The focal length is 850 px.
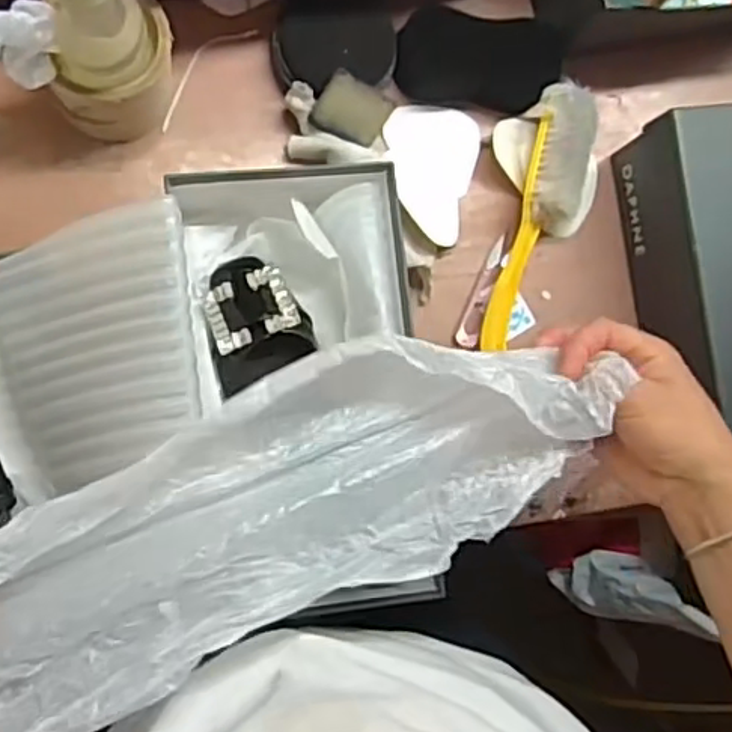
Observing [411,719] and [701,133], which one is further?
[701,133]

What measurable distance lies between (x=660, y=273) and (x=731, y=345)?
0.08 metres

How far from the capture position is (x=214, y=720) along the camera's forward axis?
1.415ft

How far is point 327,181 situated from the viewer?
23.91 inches

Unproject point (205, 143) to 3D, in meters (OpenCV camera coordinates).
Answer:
(-0.127, -0.175, 0.662)

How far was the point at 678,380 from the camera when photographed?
1.572 ft

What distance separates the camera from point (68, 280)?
0.56 meters

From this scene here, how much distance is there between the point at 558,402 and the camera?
1.514 feet

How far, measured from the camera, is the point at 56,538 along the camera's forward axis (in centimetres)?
40.8

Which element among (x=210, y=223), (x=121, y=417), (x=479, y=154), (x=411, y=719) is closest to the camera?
(x=411, y=719)

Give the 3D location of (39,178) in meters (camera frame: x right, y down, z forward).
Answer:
(-0.245, -0.141, 0.627)

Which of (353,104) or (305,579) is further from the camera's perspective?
(353,104)

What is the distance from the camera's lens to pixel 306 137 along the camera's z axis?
0.64 metres

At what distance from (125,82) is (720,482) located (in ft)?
1.43

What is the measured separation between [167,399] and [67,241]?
0.13m

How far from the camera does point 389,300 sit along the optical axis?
586 millimetres

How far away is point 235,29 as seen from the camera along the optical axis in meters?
0.66

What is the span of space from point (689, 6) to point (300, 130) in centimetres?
34.9

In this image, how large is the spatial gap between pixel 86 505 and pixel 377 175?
309 mm

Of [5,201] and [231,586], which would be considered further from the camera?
[5,201]

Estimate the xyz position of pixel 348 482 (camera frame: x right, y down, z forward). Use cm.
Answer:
(-0.9, 6.1, 44.5)

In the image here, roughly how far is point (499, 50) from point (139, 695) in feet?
1.71

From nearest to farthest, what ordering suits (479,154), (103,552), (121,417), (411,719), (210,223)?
(411,719) → (103,552) → (121,417) → (210,223) → (479,154)
